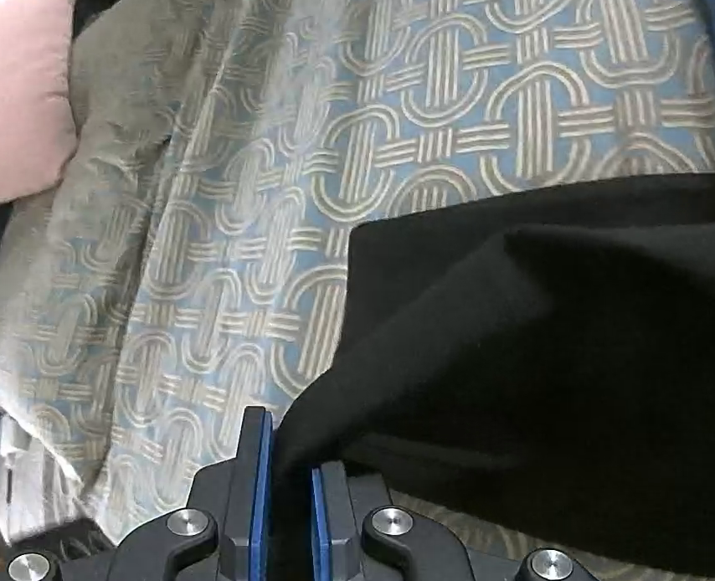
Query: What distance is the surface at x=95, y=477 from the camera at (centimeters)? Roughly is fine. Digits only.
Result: 42
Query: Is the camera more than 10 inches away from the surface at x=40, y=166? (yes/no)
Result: yes
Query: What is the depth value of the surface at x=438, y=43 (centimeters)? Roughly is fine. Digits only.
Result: 31
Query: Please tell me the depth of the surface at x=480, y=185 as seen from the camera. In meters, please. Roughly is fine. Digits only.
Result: 0.27
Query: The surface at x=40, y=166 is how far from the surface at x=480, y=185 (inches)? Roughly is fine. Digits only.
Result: 23
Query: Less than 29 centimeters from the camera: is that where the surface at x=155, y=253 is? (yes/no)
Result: no
